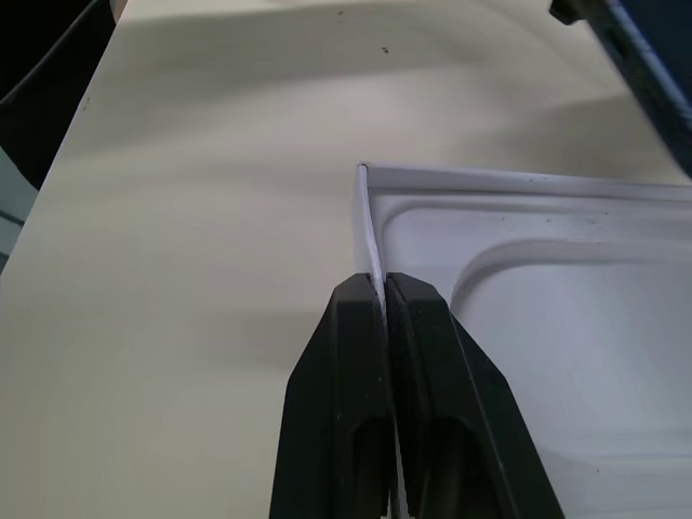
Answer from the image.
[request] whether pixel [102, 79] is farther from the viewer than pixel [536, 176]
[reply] yes
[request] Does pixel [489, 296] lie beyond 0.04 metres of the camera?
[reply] yes
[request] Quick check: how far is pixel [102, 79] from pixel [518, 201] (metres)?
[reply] 0.20
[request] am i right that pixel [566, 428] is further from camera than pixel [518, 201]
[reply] no
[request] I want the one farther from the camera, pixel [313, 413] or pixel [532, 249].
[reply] pixel [532, 249]
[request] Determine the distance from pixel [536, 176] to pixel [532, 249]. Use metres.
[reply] 0.02
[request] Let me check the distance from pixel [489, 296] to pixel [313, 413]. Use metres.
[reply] 0.06
